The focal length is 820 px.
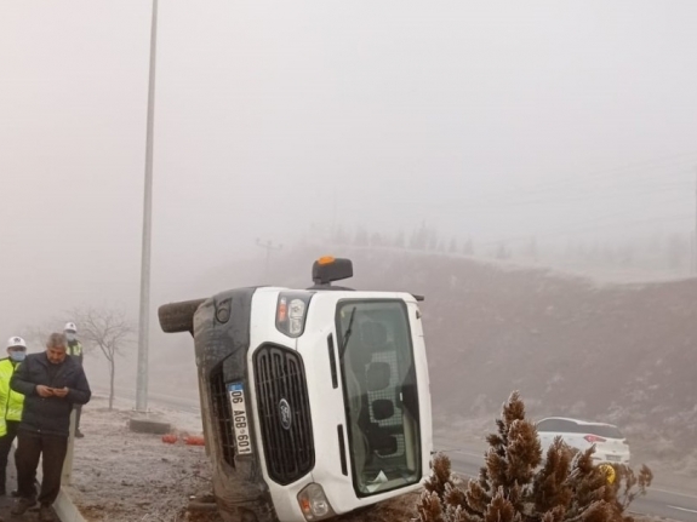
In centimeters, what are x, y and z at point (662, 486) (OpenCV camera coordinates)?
(785, 564, 2053)

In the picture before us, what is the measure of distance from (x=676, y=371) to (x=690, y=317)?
524 centimetres

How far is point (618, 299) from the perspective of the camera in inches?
1635

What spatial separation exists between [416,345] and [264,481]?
151 centimetres

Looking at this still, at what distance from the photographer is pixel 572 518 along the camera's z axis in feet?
11.7

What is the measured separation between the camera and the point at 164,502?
7.26 metres

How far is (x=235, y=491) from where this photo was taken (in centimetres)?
578

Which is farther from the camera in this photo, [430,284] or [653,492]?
[430,284]

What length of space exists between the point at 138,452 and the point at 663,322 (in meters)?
30.3

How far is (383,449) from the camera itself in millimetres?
5927

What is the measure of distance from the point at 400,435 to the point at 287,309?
125cm

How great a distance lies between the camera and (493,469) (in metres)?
3.70

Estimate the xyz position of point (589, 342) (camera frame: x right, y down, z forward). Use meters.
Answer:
(10.96, 3.70, 37.26)

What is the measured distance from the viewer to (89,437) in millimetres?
13487

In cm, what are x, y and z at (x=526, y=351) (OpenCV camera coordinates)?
(852, 435, 3916)

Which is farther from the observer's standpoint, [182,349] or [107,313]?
[182,349]

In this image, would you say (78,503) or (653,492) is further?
(653,492)

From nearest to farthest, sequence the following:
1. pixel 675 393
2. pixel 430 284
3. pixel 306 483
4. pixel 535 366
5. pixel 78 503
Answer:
pixel 306 483
pixel 78 503
pixel 675 393
pixel 535 366
pixel 430 284

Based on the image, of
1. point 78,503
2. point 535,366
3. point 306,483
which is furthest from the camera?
point 535,366

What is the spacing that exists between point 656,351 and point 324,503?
101ft

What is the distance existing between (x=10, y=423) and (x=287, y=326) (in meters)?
4.07

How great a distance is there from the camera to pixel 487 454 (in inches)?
149

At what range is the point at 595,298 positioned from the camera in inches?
1695
